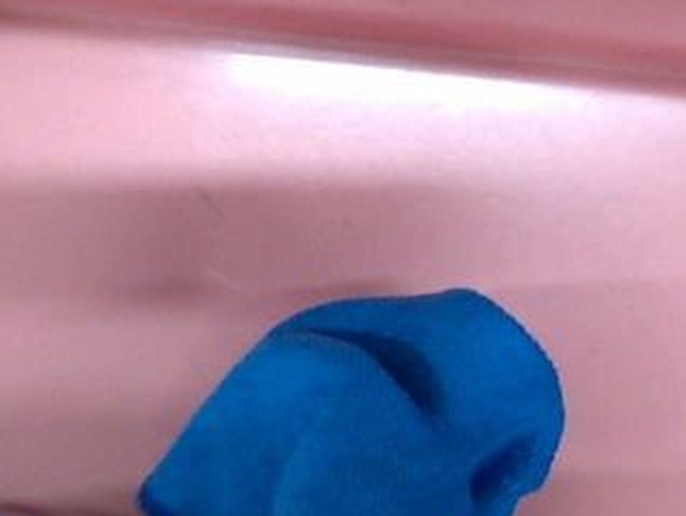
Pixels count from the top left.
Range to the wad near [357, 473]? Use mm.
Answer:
144 millimetres.
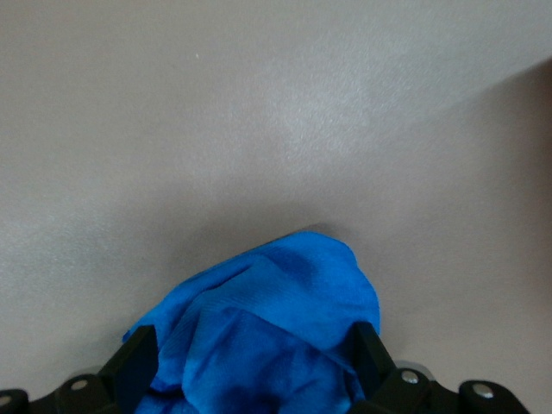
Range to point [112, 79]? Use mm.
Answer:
159 millimetres.
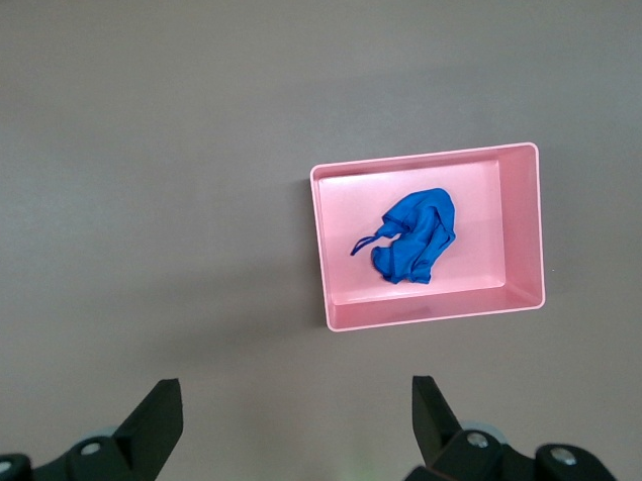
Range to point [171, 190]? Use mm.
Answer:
653 millimetres.
